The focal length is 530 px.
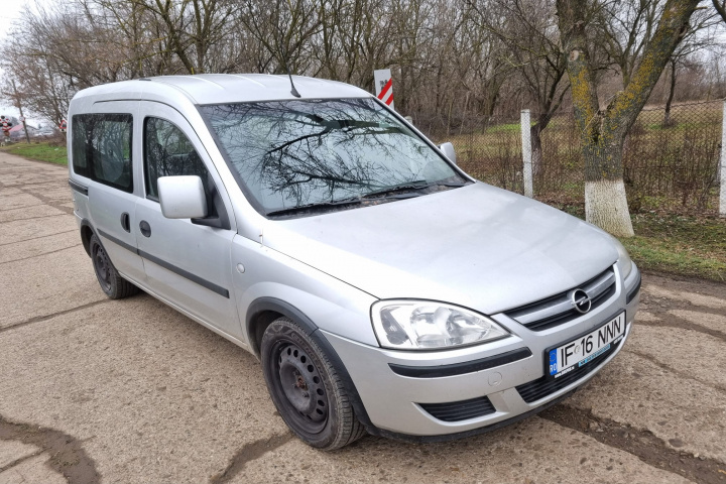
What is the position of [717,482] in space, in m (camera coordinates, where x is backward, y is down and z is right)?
(-2.28, 1.02, 1.51)

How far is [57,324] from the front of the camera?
4.55 metres

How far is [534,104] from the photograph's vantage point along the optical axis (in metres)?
12.4

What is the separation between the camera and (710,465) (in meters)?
2.37

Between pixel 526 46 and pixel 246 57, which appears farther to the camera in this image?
pixel 246 57

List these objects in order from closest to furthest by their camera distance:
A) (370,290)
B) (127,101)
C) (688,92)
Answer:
(370,290), (127,101), (688,92)

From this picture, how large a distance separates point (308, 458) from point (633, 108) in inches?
205

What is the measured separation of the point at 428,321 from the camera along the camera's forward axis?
2172 mm

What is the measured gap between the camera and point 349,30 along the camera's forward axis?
53.5 ft

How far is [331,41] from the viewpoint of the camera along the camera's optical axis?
16328 mm

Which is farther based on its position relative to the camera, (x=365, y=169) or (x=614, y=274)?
(x=365, y=169)

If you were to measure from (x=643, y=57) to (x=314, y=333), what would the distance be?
5.23m

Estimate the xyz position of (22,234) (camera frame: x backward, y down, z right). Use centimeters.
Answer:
(-831, -12, -529)

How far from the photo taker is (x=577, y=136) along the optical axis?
8.34 meters

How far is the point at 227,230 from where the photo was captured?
2883mm

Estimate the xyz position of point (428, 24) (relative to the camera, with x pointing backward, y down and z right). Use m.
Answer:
(-19.11, -7.76, 2.32)

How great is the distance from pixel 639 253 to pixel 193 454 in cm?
458

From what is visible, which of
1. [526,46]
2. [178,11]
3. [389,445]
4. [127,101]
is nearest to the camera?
[389,445]

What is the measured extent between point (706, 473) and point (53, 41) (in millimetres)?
22161

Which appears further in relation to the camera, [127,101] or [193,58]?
[193,58]

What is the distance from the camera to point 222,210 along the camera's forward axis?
114 inches

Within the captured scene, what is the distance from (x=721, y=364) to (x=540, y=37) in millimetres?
8952

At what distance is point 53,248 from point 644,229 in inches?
300
